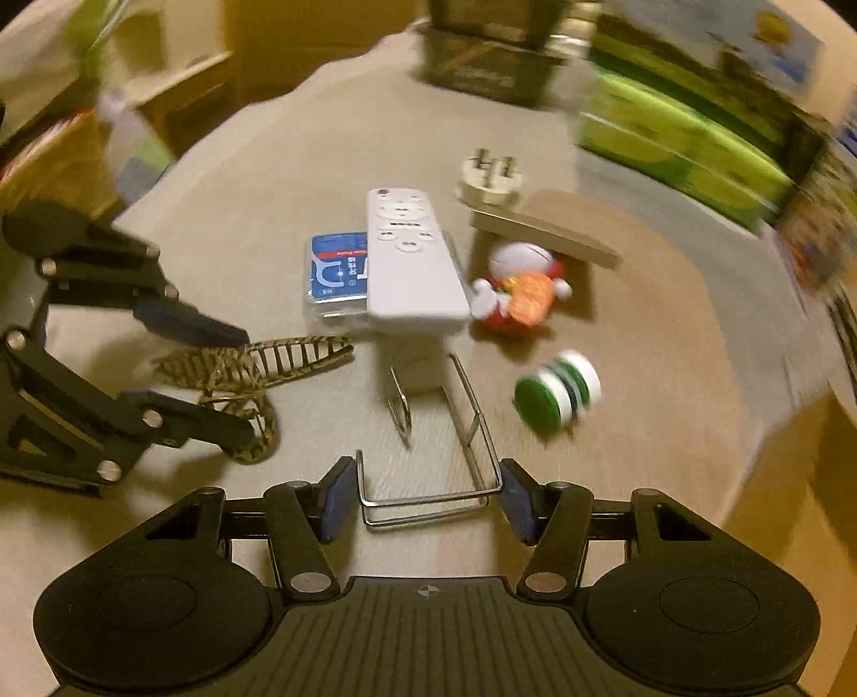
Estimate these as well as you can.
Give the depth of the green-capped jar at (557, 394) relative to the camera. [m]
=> From the lens, the green-capped jar at (557, 394) is about 0.159 m away.
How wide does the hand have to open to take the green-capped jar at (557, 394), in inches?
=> To grasp the green-capped jar at (557, 394), the gripper must open about 1.1 in.
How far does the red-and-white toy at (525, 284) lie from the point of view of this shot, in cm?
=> The camera sees the red-and-white toy at (525, 284) at a depth of 18.1 cm.
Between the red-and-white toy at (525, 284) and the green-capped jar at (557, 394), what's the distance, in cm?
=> In the real scene, the red-and-white toy at (525, 284) and the green-capped jar at (557, 394) are separated by 5.5 cm, point to point.
